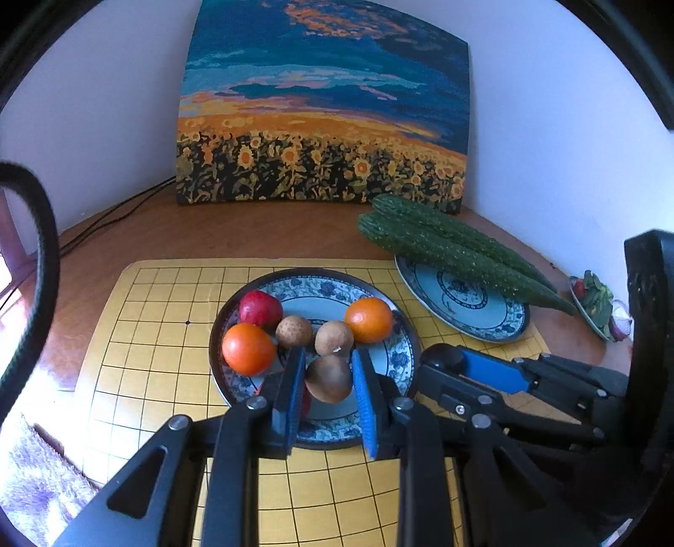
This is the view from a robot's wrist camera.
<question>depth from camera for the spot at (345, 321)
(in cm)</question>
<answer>I'd say 18.3 cm.</answer>
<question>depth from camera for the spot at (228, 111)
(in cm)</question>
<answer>I'd say 27.8 cm.</answer>
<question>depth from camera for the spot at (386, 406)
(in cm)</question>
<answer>I'd say 7.8 cm.</answer>
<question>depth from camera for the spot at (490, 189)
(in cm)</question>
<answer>I'd say 44.3 cm.</answer>
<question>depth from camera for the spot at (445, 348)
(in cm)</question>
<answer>I'd say 14.2 cm.</answer>
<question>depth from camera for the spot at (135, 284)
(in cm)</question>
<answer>I'd say 19.9 cm.</answer>
